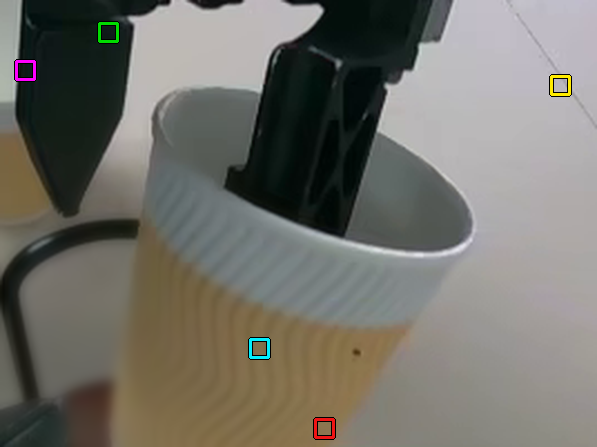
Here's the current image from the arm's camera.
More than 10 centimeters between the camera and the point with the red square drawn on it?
yes
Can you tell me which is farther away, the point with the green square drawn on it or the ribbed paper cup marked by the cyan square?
point with the green square drawn on it
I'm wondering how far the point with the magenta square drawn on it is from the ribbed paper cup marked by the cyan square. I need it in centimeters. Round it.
9
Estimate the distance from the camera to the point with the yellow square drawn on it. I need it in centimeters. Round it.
54
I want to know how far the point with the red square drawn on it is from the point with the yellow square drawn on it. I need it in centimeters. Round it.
38
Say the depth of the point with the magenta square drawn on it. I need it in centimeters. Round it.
21
